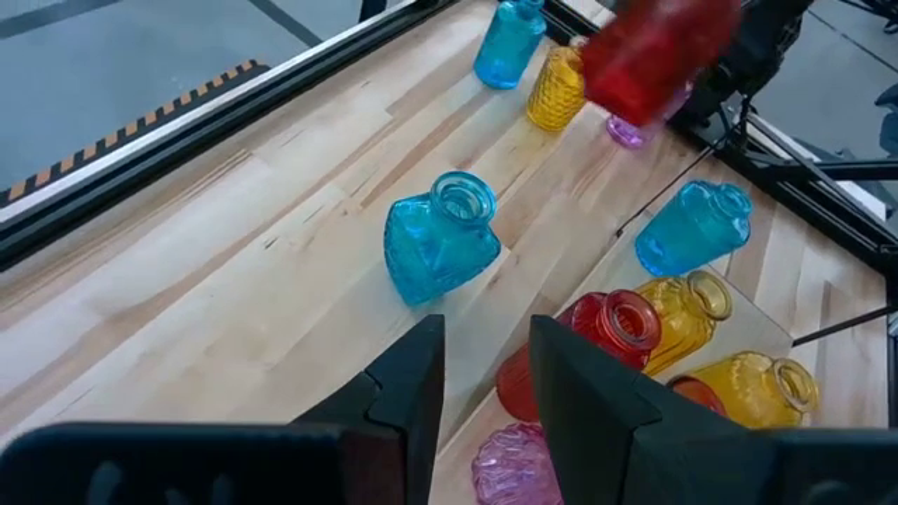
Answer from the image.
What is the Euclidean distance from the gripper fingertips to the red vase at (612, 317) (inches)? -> About 5.9 inches from the red vase at (612, 317).
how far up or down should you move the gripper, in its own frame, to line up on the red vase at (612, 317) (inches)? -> It's 2.2 inches down in the gripper's frame.
